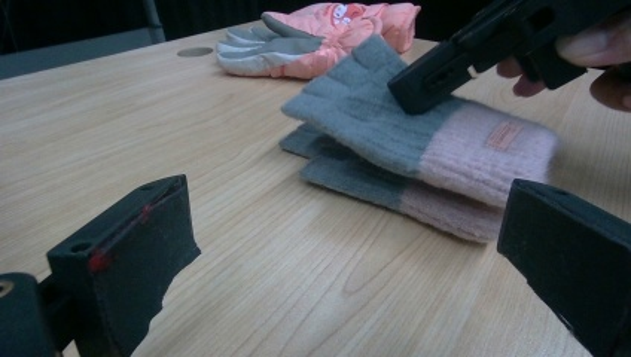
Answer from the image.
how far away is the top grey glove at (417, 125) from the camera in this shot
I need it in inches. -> About 7.1 inches
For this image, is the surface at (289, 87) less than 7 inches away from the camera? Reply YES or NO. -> NO
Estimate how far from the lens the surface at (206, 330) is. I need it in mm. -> About 133 millimetres
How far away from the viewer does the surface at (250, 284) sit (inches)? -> About 5.9 inches
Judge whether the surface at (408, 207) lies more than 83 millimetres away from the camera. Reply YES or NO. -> YES
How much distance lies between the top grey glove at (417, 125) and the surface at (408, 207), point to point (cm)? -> About 4.6 centimetres
